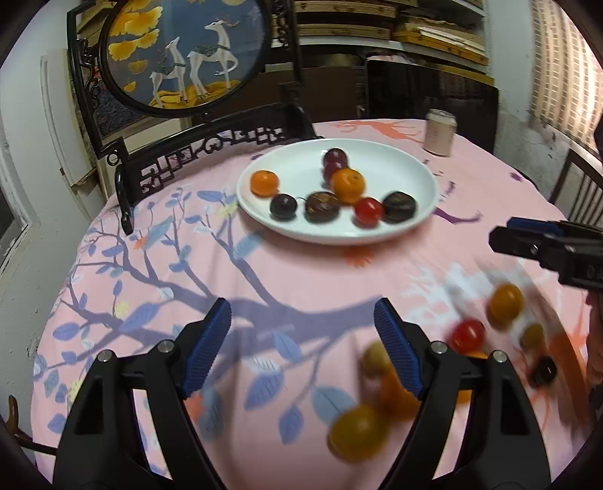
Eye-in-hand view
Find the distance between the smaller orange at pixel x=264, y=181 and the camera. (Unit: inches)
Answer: The depth is 11.1 in.
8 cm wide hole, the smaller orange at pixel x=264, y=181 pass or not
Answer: Yep
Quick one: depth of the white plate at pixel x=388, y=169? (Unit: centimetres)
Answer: I'd estimate 32.8 cm.
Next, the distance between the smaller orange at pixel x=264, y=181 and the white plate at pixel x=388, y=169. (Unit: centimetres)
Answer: Straight line: 18.9 cm.
